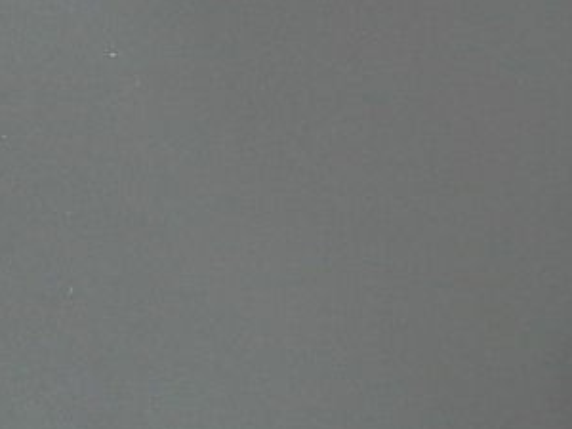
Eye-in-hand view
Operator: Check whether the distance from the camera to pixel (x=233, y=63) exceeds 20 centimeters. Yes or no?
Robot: yes
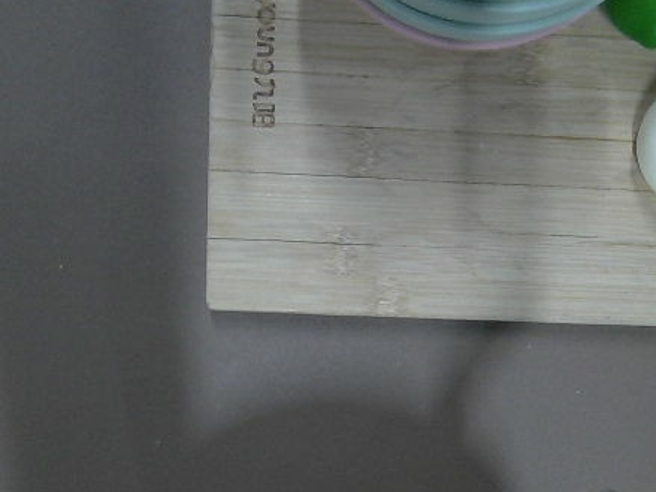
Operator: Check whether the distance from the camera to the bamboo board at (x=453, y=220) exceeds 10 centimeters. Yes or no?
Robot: yes
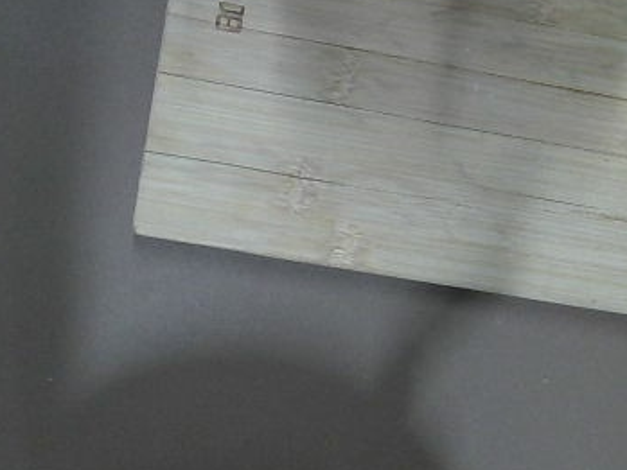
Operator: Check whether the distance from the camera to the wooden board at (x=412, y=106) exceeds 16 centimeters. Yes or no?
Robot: yes
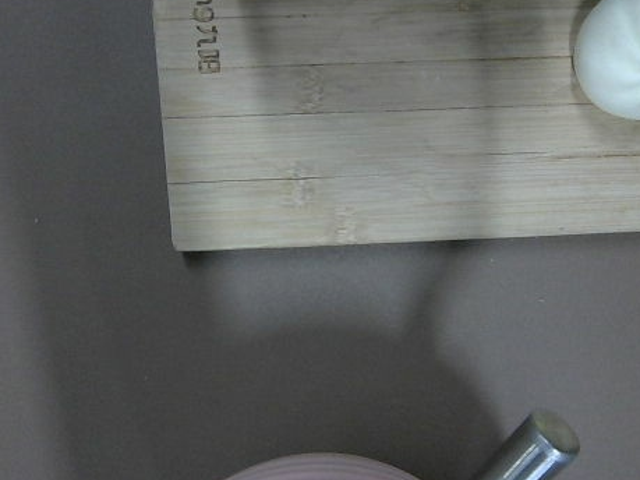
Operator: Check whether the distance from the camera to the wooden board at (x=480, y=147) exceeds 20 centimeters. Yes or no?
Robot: yes
